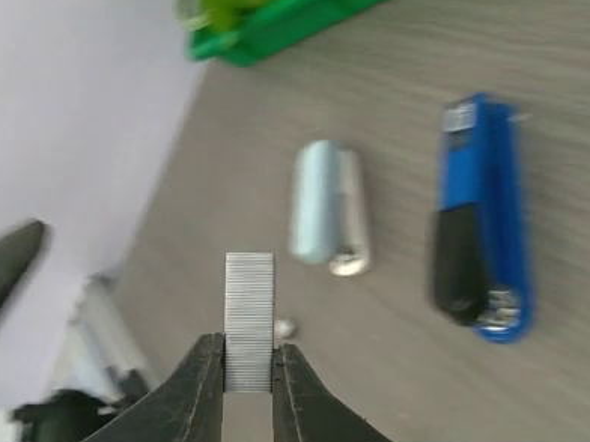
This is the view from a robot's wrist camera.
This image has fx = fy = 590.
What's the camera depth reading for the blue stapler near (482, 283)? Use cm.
approx. 31cm
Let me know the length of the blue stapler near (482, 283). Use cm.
approx. 15cm
